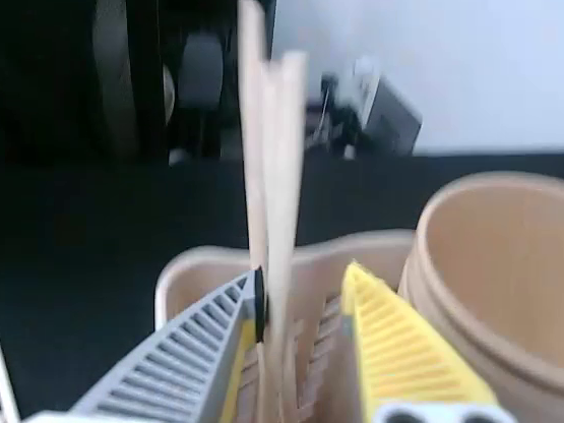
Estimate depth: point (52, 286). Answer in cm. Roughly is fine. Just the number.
32
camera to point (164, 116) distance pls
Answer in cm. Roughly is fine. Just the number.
57
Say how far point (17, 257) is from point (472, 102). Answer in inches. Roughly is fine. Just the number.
36
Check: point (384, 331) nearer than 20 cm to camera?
yes
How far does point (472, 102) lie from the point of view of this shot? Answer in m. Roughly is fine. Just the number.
0.98
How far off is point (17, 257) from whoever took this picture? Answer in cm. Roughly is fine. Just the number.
34
